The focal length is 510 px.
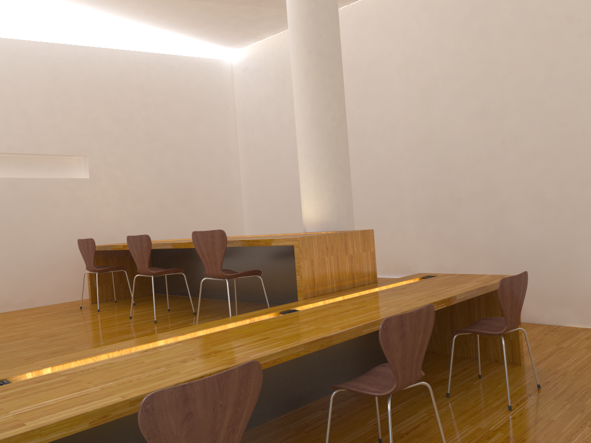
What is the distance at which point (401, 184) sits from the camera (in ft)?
18.2

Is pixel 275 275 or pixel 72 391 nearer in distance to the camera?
pixel 72 391

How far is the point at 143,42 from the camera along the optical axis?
6642 millimetres

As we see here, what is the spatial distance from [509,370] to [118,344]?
2494 mm

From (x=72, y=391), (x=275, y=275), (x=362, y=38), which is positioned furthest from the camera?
(x=362, y=38)

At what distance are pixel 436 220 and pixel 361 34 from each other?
90.4 inches

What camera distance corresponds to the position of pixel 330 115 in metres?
4.07

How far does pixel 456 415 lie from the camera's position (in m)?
2.70

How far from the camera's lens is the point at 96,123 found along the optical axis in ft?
19.8

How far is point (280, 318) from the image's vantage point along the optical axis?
8.39 feet

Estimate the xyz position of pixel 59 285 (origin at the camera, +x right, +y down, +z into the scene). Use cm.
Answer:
(-259, 71, 563)

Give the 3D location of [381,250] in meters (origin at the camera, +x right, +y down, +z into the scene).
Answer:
(0.97, 0.32, 5.77)

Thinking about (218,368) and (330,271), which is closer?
(218,368)

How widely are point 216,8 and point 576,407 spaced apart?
205 inches

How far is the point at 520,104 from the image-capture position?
4.61 metres

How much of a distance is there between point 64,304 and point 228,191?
2.73m

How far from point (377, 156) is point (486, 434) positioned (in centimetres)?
374

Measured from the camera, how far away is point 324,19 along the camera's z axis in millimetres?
4072

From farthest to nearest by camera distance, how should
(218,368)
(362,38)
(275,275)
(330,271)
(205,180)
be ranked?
1. (205,180)
2. (362,38)
3. (275,275)
4. (330,271)
5. (218,368)

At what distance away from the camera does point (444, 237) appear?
205 inches

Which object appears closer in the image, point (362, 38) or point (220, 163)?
point (362, 38)

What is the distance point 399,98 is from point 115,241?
12.0ft

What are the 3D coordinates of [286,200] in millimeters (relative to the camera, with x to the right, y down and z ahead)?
(-119, -281, 6829)
